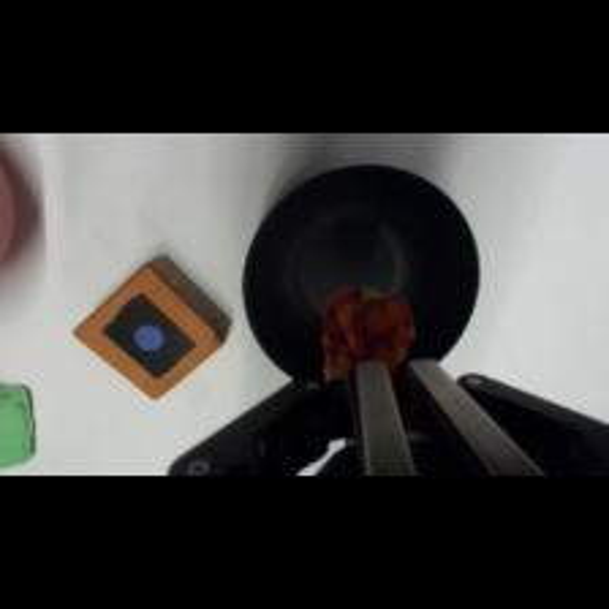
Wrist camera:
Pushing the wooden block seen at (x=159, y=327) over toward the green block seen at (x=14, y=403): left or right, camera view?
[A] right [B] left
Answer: B
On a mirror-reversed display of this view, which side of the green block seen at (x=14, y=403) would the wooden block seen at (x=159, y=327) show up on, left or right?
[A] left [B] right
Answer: A
